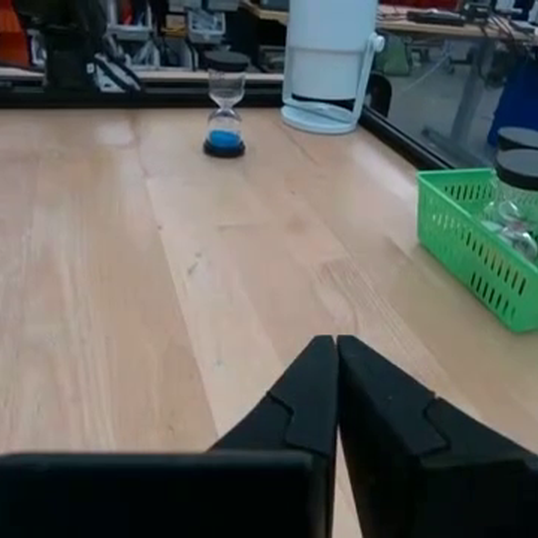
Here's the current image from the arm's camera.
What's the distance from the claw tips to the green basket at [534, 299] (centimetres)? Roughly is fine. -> 24
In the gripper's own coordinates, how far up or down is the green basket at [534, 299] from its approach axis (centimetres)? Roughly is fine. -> down 7
